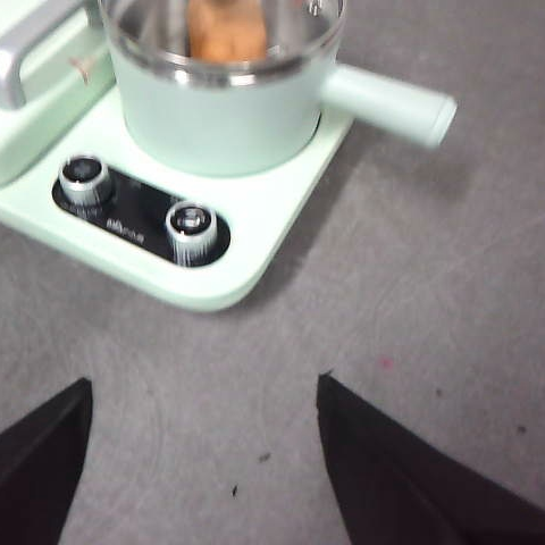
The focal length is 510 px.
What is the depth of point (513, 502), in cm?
7.2
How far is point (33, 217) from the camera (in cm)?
35.2
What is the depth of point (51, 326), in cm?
36.8
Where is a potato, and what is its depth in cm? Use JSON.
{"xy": [227, 31], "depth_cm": 32.8}
